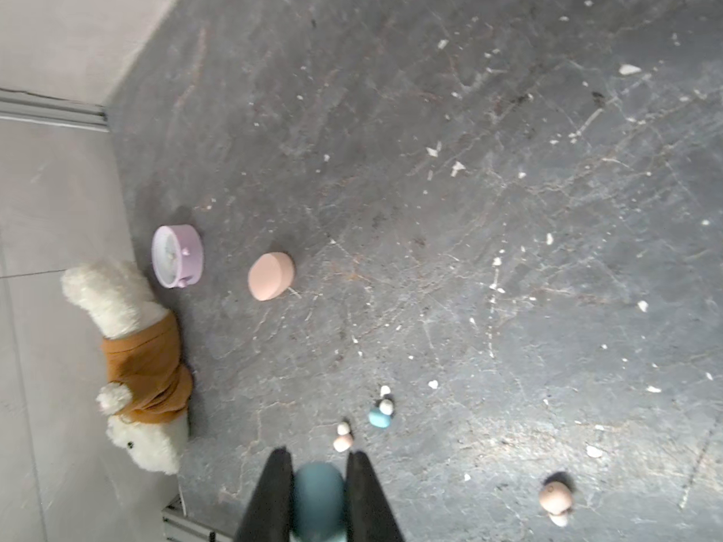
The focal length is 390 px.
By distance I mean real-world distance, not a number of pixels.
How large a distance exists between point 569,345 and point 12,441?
75.5 centimetres

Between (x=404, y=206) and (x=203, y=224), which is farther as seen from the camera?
(x=203, y=224)

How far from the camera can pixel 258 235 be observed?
17.86 inches

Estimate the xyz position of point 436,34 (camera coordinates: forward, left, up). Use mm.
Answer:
(301, -57, 174)

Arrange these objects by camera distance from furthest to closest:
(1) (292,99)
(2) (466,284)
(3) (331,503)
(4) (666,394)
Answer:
(1) (292,99) > (2) (466,284) > (4) (666,394) > (3) (331,503)

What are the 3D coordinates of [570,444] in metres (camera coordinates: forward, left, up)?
(0.289, -0.141, -0.110)

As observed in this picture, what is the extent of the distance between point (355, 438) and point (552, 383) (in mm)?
199

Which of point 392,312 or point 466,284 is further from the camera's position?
point 392,312

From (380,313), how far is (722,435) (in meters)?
0.226

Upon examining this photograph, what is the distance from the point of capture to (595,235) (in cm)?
26.3

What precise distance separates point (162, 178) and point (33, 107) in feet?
1.070

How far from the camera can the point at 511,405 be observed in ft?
1.011

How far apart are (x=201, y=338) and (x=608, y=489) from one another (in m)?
0.486

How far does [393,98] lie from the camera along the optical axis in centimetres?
32.8

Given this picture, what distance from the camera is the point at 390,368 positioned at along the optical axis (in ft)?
1.206

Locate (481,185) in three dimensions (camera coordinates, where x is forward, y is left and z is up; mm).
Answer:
(298, -88, 60)

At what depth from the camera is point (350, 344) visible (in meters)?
0.391

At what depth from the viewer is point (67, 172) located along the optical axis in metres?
0.672

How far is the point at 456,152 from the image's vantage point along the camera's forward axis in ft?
1.001

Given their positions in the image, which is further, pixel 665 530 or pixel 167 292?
pixel 167 292

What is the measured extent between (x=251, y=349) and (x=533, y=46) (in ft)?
1.355

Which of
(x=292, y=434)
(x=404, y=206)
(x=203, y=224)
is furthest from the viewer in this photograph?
(x=203, y=224)

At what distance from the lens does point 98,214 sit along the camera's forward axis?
27.63 inches
